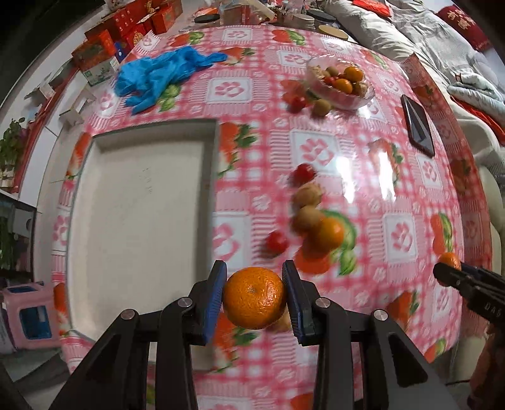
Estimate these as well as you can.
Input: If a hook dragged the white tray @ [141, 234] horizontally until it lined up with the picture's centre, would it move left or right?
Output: Right.
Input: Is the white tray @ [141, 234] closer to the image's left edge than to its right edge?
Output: Yes.
